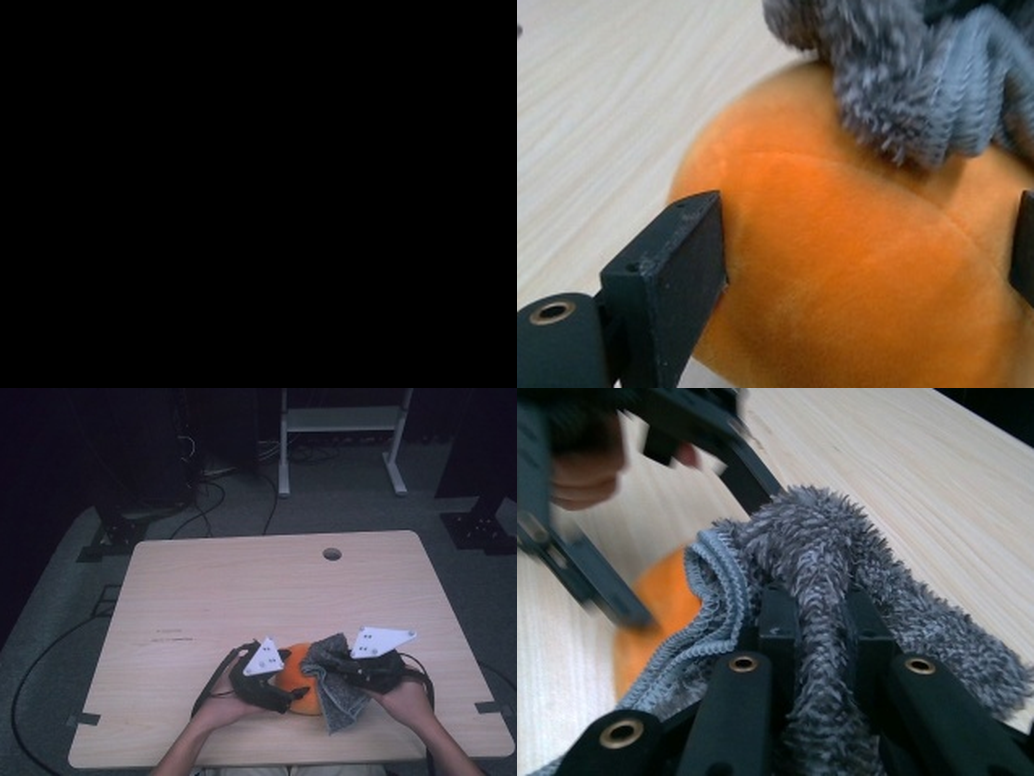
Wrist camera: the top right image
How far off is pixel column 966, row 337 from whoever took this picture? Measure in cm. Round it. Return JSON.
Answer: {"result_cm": 8}
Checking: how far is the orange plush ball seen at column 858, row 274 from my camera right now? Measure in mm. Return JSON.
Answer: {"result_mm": 84}
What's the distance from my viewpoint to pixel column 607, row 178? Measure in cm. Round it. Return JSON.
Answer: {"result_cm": 25}
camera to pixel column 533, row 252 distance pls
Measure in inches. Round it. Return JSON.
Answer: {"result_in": 9}
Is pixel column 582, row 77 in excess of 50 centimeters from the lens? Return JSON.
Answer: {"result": false}
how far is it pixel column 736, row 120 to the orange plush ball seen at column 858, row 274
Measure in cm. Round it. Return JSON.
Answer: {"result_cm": 4}
